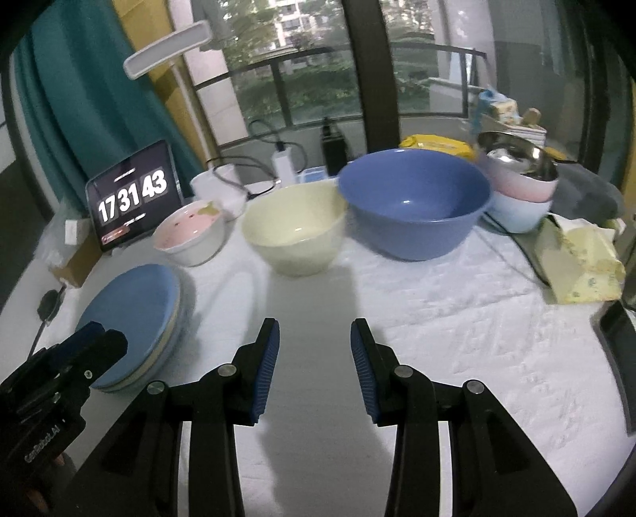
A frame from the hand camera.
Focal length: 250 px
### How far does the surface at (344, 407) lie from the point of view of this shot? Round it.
About 16 centimetres.

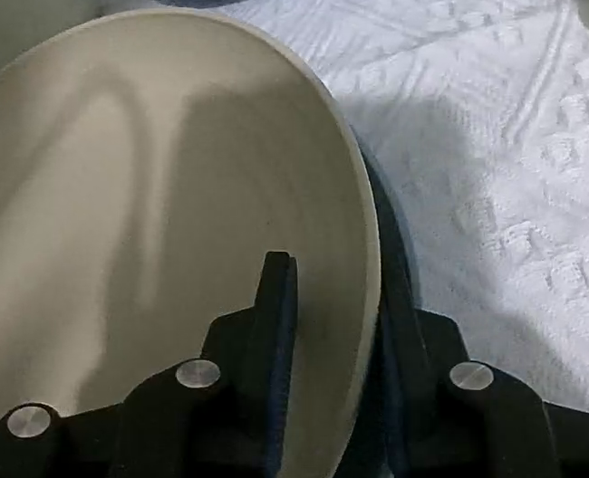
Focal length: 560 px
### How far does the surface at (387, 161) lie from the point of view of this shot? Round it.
About 17 centimetres.

